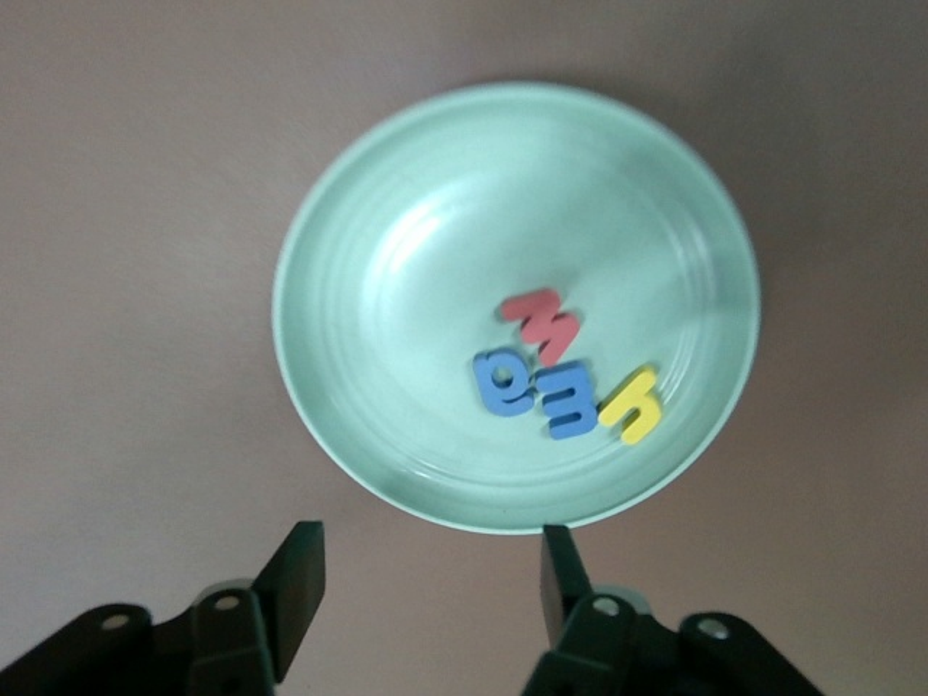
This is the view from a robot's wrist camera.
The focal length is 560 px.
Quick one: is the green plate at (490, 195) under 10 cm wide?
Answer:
No.
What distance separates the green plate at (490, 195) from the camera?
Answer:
The green plate at (490, 195) sits about 0.23 m away.
